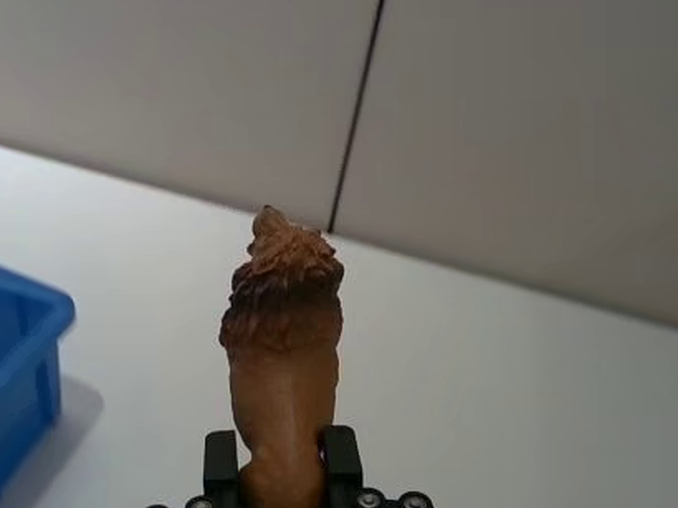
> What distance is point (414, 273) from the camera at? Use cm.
48.7 centimeters
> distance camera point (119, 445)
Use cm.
31.4 centimeters
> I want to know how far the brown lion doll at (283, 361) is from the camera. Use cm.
16.2 centimeters
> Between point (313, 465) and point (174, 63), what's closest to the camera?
Point (313, 465)
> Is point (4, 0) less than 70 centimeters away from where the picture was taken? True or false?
True
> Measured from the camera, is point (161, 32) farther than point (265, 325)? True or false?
True
